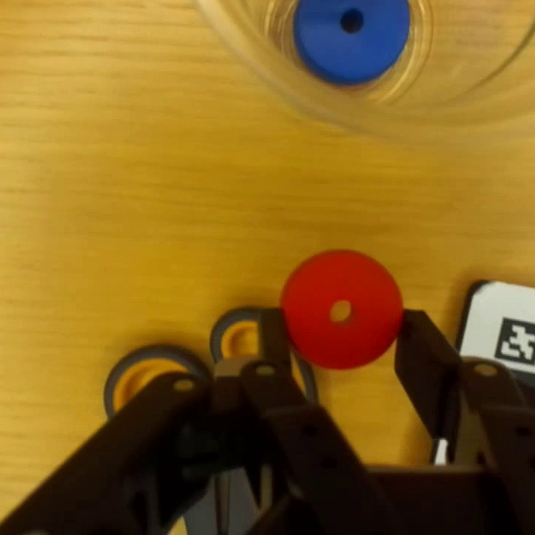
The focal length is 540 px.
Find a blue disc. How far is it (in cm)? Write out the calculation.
Location: (352, 32)
Edge pixels: (295, 42), (406, 42)
Apparent span = 406 - 295 = 111 px
Actual span ~ 3.5 cm
Distance from the camera = focal length * actual span / apparent span = 540 * 3.5 / 111 = 17.0 cm
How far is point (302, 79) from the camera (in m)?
0.182
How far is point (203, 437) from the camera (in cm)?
11.5
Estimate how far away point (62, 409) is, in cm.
20.7
